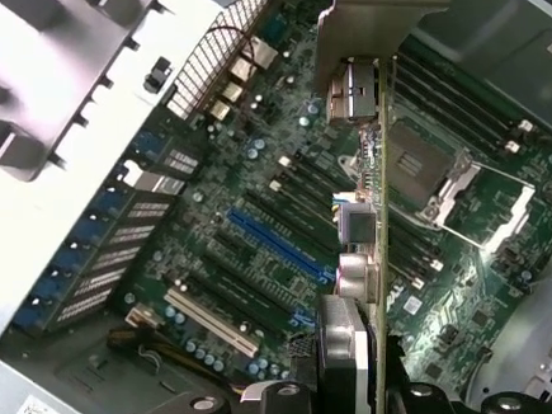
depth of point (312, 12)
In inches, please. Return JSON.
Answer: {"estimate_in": 16.4}
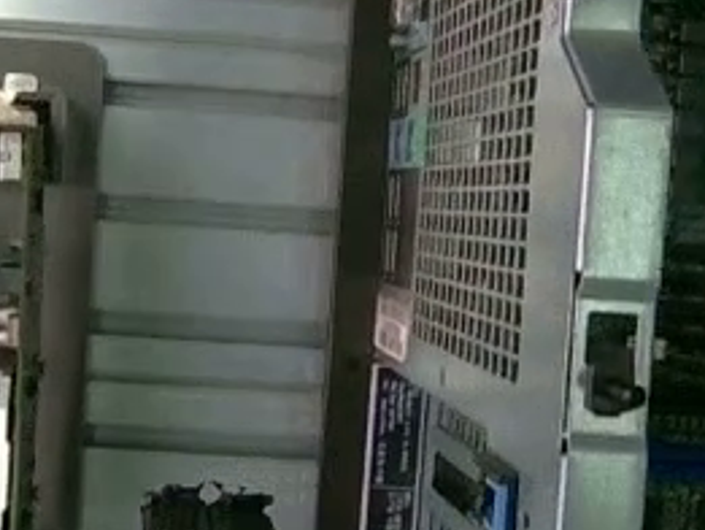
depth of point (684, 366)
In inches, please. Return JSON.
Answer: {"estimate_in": 15.1}
